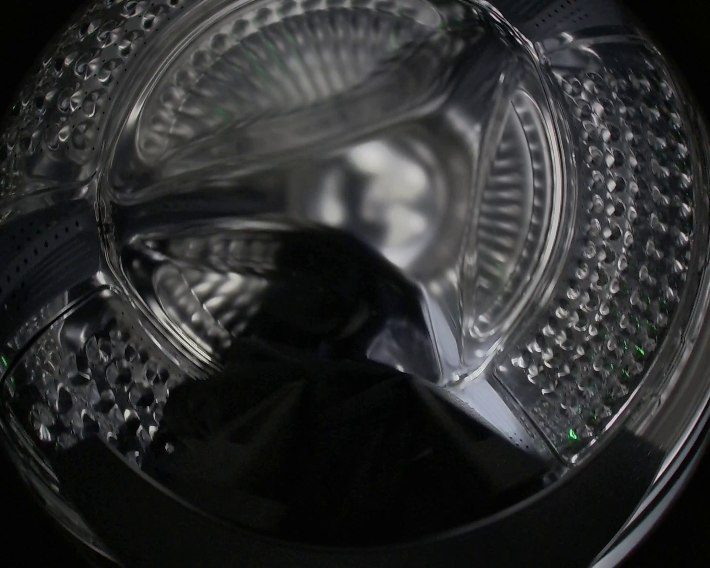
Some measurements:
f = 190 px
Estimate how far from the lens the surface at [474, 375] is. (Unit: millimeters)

It's about 217 millimeters away.

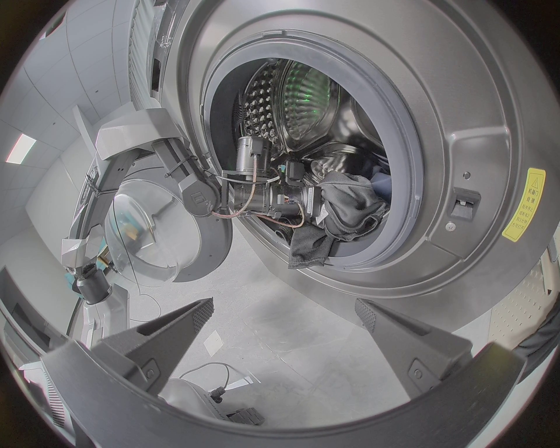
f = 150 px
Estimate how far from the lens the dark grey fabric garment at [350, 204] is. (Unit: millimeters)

It's about 217 millimeters away.

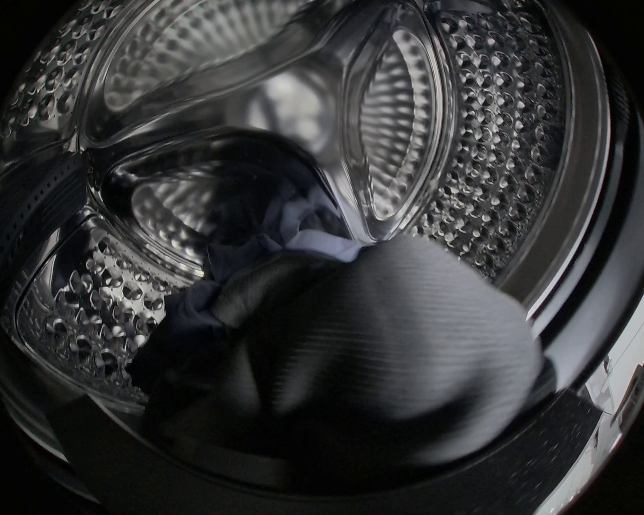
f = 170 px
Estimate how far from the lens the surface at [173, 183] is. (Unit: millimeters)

It's about 147 millimeters away.

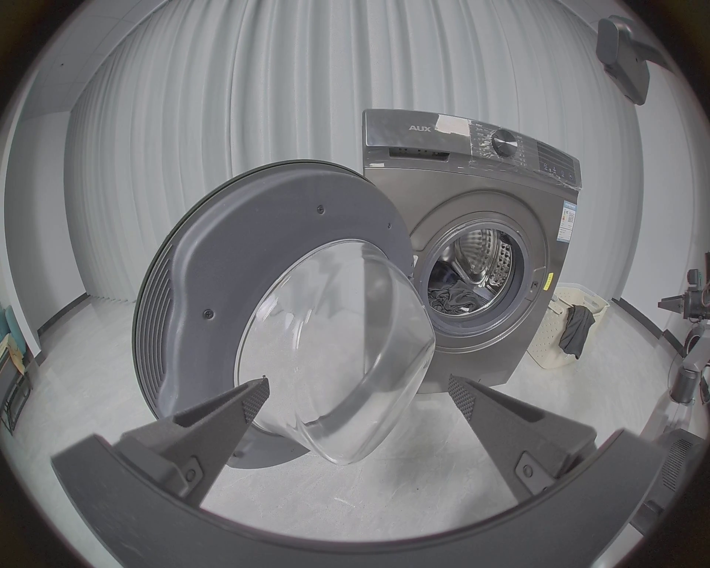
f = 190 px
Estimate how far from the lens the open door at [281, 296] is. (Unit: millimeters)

It's about 156 millimeters away.

